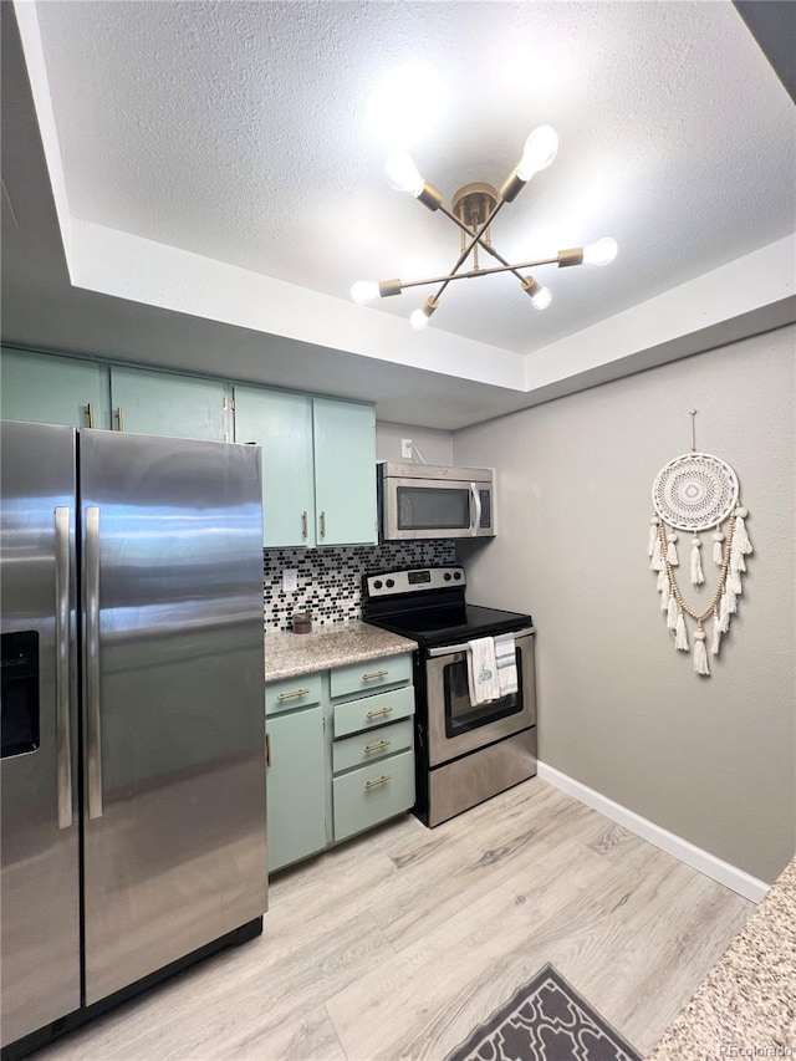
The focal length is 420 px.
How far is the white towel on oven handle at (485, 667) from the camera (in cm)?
223.4
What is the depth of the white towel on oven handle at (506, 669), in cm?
233.4
